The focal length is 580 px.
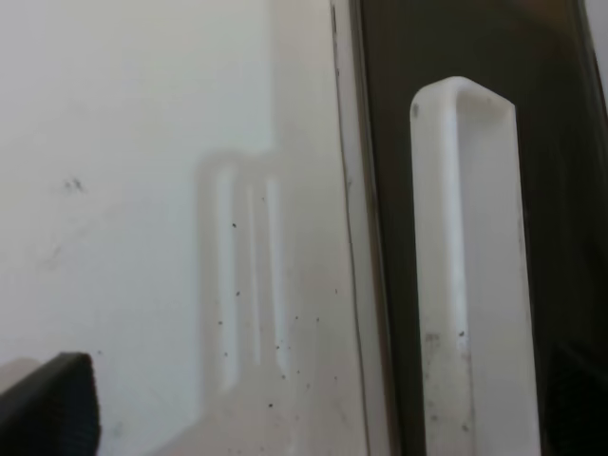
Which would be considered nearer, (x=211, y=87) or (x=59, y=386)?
(x=59, y=386)

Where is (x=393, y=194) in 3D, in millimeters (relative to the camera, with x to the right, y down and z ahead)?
(29, -12, 192)

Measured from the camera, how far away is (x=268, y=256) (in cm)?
16.6

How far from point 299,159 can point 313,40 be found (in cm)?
4.2

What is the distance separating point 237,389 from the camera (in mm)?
154

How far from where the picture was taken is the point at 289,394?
164 mm

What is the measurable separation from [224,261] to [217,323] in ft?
0.05

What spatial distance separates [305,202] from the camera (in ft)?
0.58

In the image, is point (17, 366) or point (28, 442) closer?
point (28, 442)

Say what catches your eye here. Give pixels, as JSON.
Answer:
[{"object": "white handle", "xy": [470, 285]}]

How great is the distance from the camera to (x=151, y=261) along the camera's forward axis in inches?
5.64

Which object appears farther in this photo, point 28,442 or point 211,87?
point 211,87

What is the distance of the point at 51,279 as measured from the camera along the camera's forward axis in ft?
0.42

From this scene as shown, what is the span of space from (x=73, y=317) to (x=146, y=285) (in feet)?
0.06

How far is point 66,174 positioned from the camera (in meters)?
0.13

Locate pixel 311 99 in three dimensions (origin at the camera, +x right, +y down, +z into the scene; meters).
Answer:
(0.002, -0.042, 0.185)

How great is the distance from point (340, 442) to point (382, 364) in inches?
1.08

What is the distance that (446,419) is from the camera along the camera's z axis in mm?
119
